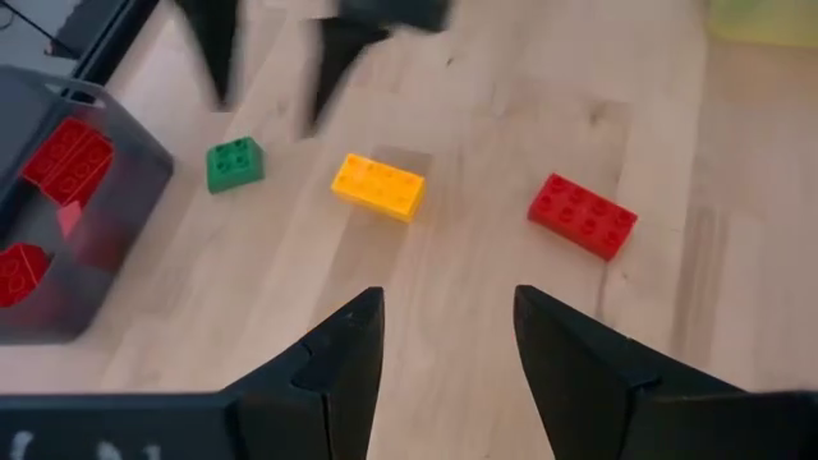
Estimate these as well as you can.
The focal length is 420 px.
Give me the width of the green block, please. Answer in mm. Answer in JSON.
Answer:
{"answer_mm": 46}
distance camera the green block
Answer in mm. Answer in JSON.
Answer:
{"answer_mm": 330}
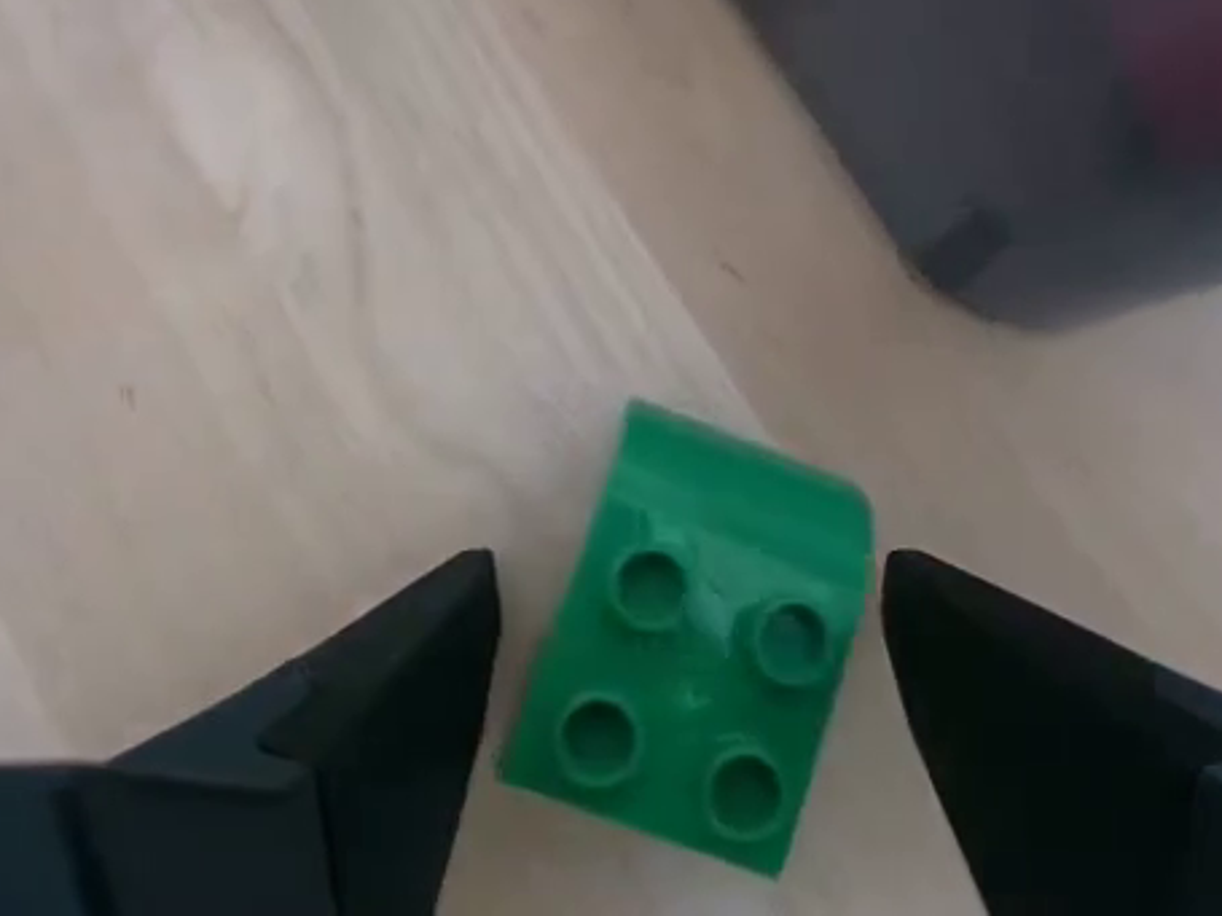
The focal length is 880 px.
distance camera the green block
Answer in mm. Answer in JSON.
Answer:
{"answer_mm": 86}
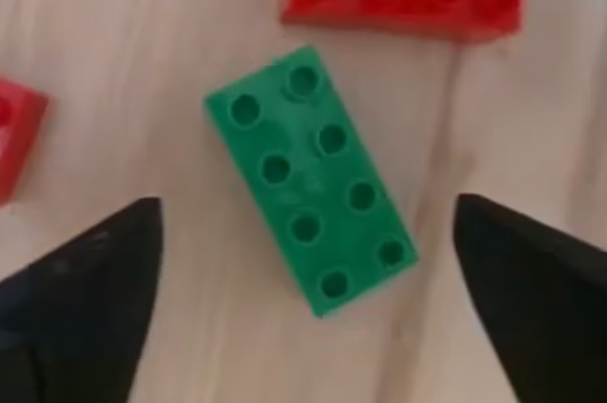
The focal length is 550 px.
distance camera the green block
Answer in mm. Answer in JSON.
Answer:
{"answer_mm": 137}
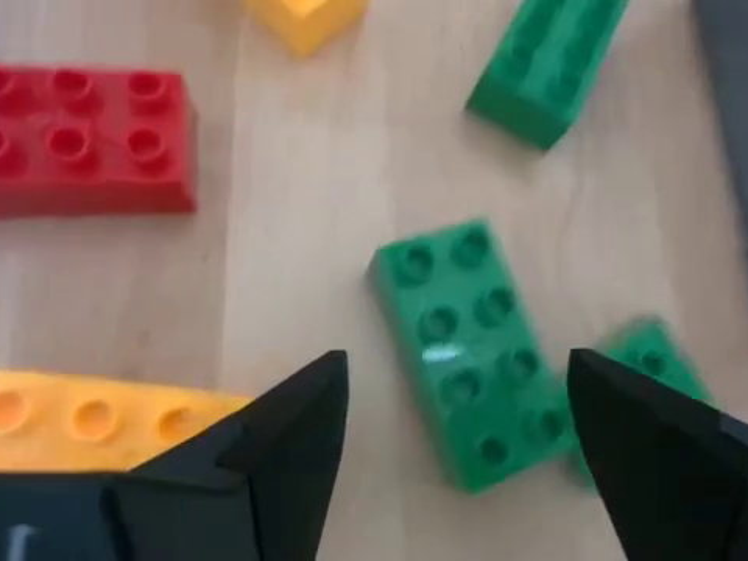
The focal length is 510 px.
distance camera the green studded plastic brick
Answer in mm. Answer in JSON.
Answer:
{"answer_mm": 123}
